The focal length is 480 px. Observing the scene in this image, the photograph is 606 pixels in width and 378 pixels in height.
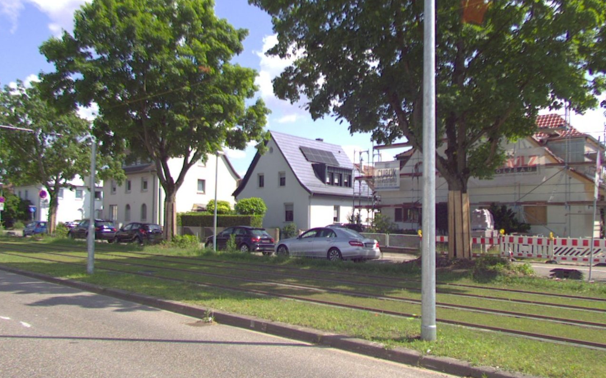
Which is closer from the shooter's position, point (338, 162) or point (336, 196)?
point (336, 196)

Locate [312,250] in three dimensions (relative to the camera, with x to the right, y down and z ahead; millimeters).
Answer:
(395, 2397, 19043)

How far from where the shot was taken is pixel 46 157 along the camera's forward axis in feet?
133

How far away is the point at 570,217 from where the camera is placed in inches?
991

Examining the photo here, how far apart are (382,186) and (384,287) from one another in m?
21.1

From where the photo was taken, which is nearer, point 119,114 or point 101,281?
point 101,281

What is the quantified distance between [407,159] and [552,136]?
9.51 metres

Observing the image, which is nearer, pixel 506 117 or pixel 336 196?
pixel 506 117

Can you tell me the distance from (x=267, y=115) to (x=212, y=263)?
1228 centimetres

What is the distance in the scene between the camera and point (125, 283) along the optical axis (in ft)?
36.9

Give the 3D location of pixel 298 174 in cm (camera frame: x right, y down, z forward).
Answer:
(-34, -115, 3893)

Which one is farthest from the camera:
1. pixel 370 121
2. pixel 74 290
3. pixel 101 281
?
pixel 370 121

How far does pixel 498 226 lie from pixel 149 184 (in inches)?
1397

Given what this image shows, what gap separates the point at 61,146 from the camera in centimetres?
3461

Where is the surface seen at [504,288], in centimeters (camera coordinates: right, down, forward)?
(492, 237, 1147)

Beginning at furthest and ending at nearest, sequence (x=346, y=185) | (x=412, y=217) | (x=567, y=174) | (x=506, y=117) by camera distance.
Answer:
(x=346, y=185)
(x=412, y=217)
(x=567, y=174)
(x=506, y=117)

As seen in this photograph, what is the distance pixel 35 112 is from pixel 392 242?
25880 mm

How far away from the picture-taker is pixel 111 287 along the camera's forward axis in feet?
34.3

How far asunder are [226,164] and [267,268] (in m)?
40.0

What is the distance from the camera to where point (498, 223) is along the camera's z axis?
26.1 m

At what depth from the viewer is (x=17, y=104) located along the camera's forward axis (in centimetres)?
3463

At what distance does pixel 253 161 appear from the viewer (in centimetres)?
4204

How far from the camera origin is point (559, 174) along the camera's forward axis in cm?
2573
